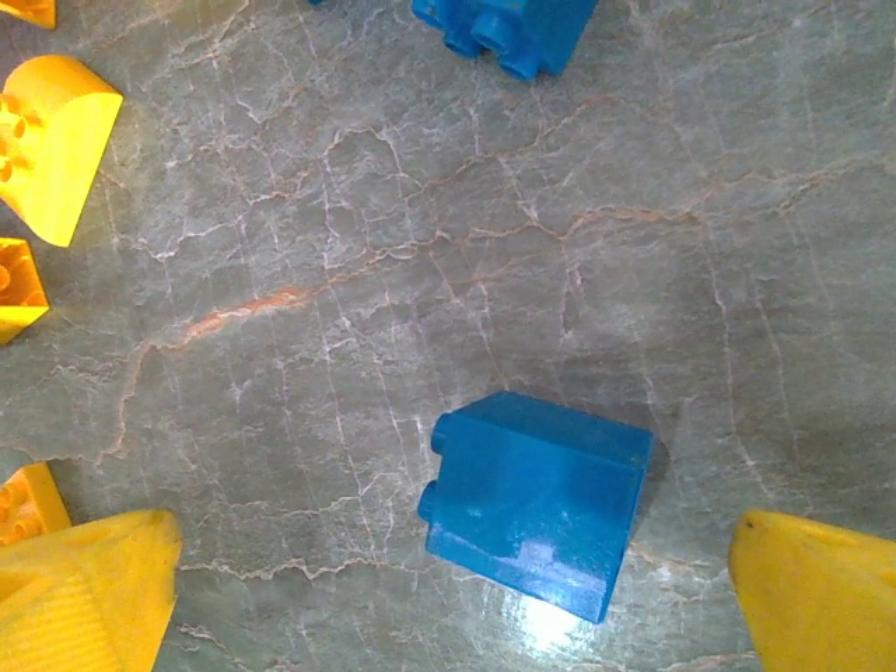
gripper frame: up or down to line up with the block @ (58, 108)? Up
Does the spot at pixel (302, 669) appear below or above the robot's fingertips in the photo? Below
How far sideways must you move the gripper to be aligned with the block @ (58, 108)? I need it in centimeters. Left: 13.4 cm
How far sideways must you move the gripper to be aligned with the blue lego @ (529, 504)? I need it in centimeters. Right: 1.4 cm
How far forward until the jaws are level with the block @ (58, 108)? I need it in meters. 0.129 m
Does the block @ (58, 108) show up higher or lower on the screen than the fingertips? Higher
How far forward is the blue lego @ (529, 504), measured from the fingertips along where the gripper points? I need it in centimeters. 1.2 cm
